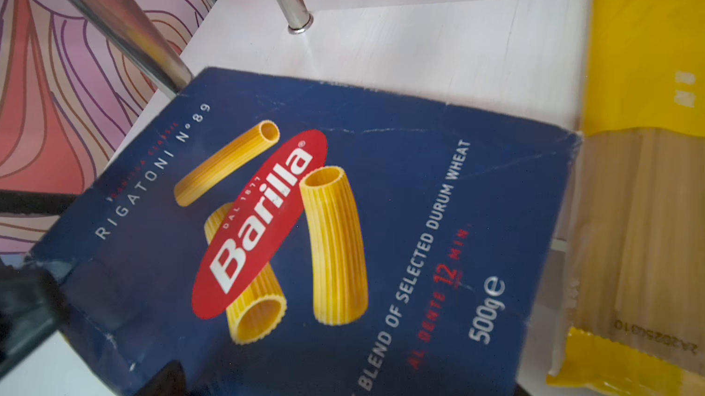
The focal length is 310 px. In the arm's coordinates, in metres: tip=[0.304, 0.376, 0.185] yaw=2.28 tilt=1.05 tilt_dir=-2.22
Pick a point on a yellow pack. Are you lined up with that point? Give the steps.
Yellow pack: pixel (683, 38)
Where the gripper would land if lowered straight down: (319, 376)
Error right in the picture: about 0.194 m
Error up in the picture: about 0.156 m
Picture right, in the arm's axes = (cos(yaw), sin(yaw)) = (cos(2.28), sin(2.28)) = (-0.651, 0.759)
Picture up, in the arm's axes = (-sin(yaw), cos(yaw)) = (-0.759, -0.651)
Move = error right * picture right + error up * picture up = 0.194 * (-0.651, 0.759) + 0.156 * (-0.759, -0.651) = (-0.245, 0.046) m
New position = tip + move = (0.304, 0.376) + (-0.245, 0.046) = (0.059, 0.422) m
Length of the move = sqrt((-0.245)^2 + 0.046^2) = 0.249 m
Lined up (within 0.02 m)? 0.249 >= 0.02, so no
